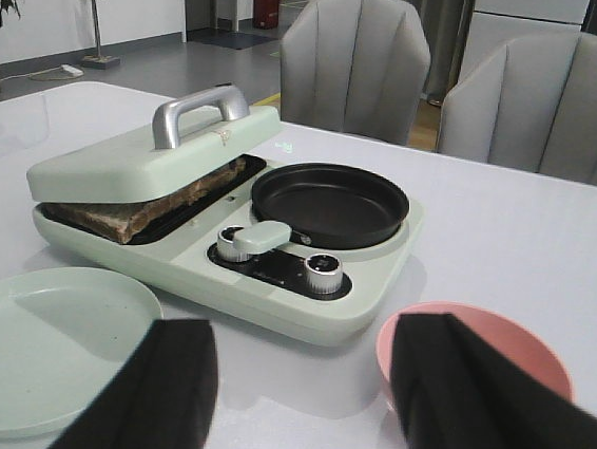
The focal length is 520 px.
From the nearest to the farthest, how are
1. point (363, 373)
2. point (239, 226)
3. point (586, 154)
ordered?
point (363, 373) → point (239, 226) → point (586, 154)

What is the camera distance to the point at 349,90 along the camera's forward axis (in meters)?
1.796

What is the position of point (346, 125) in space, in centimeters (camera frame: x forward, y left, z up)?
(185.1, -17.2, 35.5)

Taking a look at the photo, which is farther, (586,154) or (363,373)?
(586,154)

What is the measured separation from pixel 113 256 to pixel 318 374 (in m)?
0.212

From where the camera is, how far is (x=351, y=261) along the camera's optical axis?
0.465 metres

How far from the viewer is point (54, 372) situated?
0.403m

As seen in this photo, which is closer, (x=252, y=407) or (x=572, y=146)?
(x=252, y=407)

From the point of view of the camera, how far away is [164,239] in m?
0.477

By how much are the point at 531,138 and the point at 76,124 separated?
998 mm

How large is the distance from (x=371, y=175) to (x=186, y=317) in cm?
26.2

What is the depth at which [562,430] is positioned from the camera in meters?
0.069

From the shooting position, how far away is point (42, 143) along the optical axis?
0.811 metres

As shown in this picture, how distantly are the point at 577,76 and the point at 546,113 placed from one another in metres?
0.099

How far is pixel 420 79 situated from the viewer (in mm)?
1630

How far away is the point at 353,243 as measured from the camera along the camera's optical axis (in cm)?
47.7

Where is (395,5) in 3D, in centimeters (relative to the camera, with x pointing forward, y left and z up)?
(169.9, -31.6, 71.6)

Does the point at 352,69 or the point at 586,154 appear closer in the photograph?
the point at 586,154

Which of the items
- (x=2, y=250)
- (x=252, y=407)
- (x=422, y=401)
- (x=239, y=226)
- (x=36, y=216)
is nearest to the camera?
(x=422, y=401)

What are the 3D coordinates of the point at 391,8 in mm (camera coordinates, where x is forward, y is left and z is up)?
(1696, -305, 704)

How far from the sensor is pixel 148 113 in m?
0.975

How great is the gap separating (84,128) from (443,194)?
23.53 inches

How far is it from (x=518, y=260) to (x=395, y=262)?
0.213 meters
